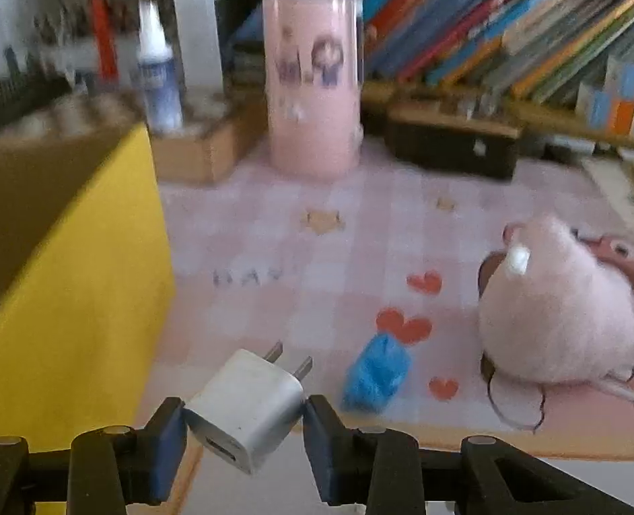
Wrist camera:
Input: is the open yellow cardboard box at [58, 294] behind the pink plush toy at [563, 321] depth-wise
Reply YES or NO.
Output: NO
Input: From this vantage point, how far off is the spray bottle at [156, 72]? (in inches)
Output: 15.9
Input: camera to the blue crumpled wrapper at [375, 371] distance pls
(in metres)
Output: 0.223
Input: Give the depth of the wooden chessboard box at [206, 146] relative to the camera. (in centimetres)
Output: 41.8
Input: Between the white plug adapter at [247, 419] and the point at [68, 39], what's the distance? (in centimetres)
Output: 76.3
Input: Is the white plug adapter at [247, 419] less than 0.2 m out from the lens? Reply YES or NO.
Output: YES
